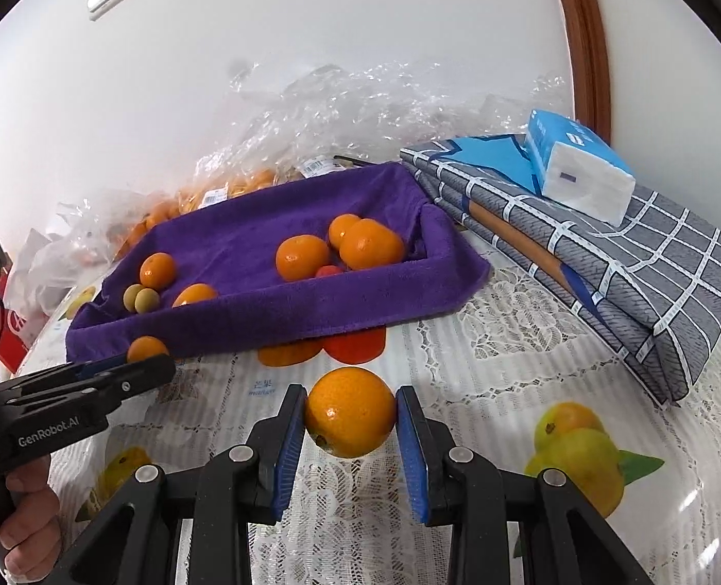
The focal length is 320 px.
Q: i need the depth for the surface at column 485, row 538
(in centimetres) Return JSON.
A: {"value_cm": 4.6}
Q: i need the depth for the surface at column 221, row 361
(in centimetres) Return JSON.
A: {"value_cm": 19.7}
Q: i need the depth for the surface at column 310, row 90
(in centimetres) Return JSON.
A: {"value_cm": 41.1}
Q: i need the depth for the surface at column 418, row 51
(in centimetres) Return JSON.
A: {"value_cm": 38.9}
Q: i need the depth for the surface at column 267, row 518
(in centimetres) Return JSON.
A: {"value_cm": 6.2}
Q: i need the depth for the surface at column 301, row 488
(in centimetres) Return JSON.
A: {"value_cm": 12.2}
